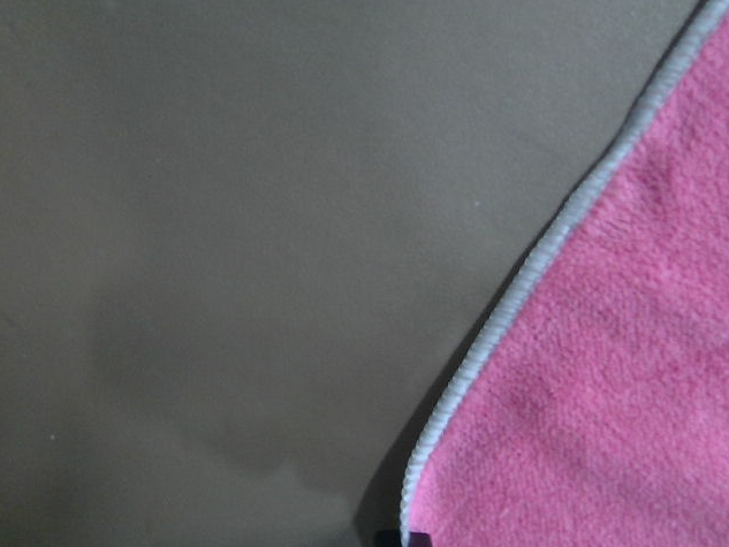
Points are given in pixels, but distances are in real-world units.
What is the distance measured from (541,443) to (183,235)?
0.12m

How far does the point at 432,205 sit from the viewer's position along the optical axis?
0.15 m

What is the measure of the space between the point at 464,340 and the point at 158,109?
0.11 m

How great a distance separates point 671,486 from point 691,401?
0.99 inches

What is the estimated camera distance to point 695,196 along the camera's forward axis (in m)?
0.14

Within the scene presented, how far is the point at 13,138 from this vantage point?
14.8 cm

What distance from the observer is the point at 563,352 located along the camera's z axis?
0.15 metres

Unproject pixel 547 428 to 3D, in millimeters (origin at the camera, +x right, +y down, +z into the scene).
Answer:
(52, 44, 151)

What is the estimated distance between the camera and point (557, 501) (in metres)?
0.15

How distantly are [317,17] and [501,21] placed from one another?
49 millimetres

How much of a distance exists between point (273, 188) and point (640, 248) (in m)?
0.10

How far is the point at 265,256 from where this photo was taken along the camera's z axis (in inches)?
5.92

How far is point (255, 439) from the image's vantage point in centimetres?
15.7

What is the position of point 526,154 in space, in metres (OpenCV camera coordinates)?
(0.044, -0.032, 0.145)

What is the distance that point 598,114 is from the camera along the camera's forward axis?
0.471ft

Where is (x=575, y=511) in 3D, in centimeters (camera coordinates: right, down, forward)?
(6.1, 6.9, 15.4)

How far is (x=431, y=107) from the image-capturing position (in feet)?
0.47

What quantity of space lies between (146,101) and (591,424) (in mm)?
151
